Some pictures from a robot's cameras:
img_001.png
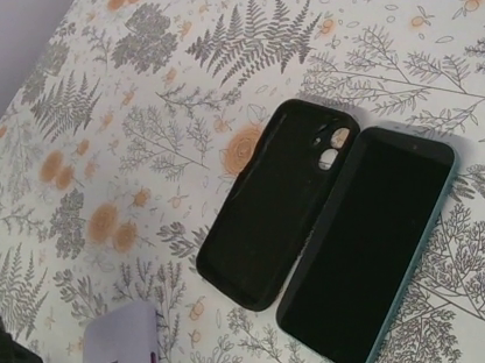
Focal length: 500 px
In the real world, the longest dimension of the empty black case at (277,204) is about 15.3 cm.
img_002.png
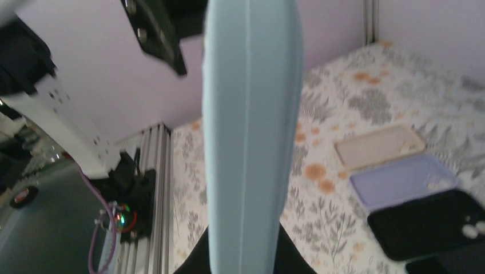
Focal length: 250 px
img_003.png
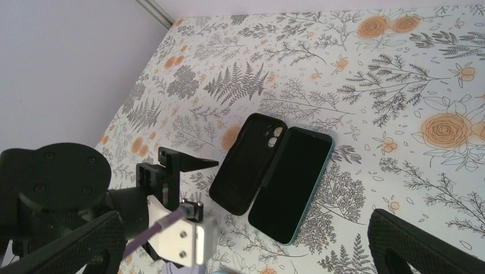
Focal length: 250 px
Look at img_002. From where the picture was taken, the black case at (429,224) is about 35.8 cm away.
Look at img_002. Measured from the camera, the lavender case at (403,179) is 41.9 cm away.
